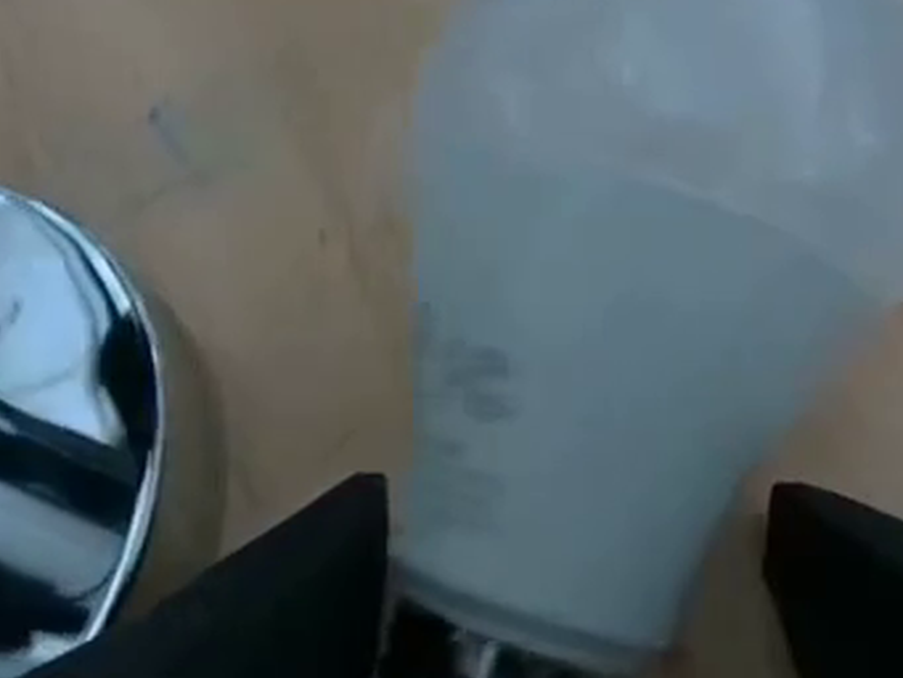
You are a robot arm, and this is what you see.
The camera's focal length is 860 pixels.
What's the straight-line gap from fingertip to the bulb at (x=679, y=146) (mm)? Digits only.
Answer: 46
